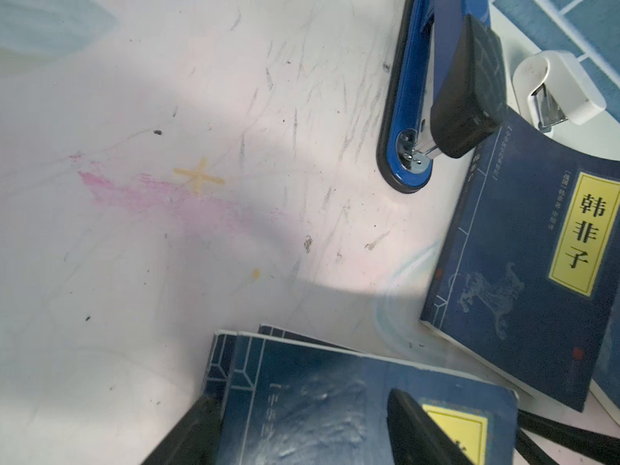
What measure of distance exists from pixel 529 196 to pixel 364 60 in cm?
16.1

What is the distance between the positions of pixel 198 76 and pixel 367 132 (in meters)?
0.10

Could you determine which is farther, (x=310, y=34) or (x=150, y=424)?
(x=310, y=34)

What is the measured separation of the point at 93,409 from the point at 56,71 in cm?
13.8

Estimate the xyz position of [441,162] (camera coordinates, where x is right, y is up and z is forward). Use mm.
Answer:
(97, 47, 198)

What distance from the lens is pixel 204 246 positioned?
0.13m

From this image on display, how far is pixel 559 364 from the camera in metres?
0.18

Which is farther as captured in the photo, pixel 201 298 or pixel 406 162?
pixel 406 162

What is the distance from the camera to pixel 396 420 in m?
0.08

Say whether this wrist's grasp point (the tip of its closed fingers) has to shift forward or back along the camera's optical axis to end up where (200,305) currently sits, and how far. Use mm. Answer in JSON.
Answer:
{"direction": "forward", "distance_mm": 31}

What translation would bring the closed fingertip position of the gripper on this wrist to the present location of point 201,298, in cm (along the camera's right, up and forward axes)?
(-5.1, 2.6, 3.2)

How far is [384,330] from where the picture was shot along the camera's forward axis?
15.9cm

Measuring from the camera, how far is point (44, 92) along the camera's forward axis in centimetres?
11.5

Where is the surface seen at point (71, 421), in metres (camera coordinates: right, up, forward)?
(-0.097, -0.071, 0.098)

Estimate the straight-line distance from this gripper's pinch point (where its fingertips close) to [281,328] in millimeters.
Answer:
43

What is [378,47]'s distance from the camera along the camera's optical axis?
0.624 feet

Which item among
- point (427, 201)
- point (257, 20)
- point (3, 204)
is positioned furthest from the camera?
point (427, 201)

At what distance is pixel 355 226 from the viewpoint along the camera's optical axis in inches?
6.38

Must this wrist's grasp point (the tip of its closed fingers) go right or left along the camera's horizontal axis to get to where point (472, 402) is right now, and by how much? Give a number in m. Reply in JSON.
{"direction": "right", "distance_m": 0.081}

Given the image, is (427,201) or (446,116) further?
(427,201)

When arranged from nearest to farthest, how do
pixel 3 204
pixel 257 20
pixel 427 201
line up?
pixel 3 204, pixel 257 20, pixel 427 201

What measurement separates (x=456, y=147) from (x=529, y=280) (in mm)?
127

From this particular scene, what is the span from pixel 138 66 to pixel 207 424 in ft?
0.50

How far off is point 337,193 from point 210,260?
8.1 cm

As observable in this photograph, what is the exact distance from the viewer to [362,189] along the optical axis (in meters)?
0.17

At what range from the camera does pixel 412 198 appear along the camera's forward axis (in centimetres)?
18.2

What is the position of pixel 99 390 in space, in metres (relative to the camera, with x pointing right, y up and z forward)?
(-0.089, -0.062, 0.104)
